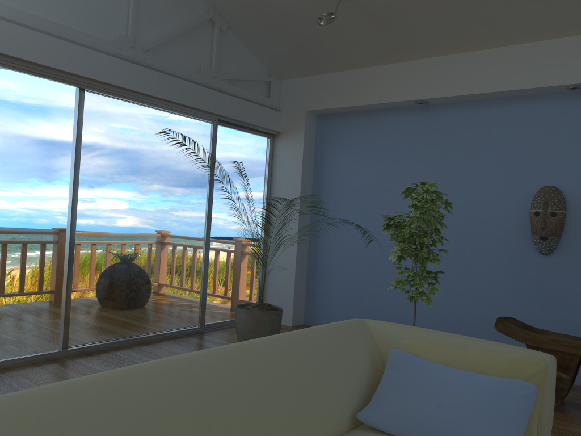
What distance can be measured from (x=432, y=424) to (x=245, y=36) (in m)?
4.05

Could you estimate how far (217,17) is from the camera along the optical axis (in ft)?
15.0

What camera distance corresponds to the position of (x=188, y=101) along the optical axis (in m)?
4.30

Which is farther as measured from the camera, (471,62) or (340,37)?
(340,37)

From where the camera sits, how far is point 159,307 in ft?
13.9

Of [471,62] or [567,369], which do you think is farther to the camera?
[471,62]

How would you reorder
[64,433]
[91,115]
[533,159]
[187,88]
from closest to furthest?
[64,433] → [91,115] → [533,159] → [187,88]

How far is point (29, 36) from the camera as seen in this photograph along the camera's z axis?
3.24 m

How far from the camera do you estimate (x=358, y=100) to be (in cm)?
474

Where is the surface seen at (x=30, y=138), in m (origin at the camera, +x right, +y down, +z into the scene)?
(-1.73, -0.53, 3.35)

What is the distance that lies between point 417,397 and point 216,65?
3635 mm

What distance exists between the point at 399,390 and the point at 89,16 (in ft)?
11.0

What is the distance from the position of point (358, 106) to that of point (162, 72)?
1.82m

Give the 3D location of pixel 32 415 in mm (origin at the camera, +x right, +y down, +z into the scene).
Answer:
(-556, 426, 1083)

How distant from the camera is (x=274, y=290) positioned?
5.27 meters

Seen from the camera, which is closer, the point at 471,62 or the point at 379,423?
the point at 379,423

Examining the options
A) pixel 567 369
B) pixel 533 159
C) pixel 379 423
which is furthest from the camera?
pixel 533 159

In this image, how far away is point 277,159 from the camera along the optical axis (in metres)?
5.33

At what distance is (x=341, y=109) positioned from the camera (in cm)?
495

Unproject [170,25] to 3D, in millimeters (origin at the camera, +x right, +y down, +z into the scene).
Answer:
(-1010, -1621, 4234)

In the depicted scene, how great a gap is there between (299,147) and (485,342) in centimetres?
345

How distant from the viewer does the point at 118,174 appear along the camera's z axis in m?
3.88

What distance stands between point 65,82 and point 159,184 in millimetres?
1062
